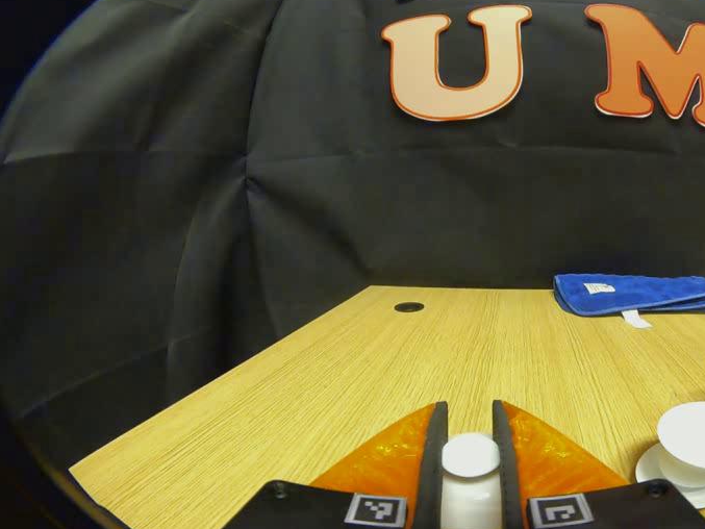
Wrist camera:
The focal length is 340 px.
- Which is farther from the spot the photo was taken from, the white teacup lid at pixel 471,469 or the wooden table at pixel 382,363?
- It would be the wooden table.
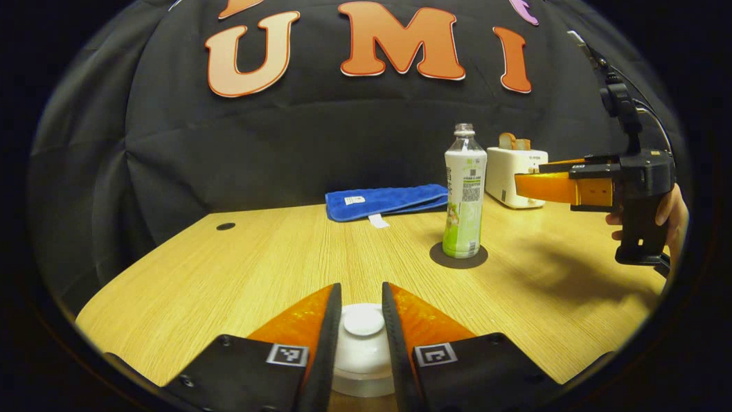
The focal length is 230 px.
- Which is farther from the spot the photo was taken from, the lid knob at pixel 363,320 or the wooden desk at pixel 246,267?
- It would be the wooden desk.
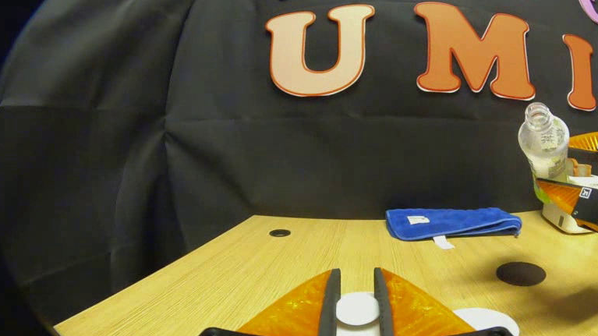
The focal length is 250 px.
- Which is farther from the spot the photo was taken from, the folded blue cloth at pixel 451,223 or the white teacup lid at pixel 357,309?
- It would be the folded blue cloth.
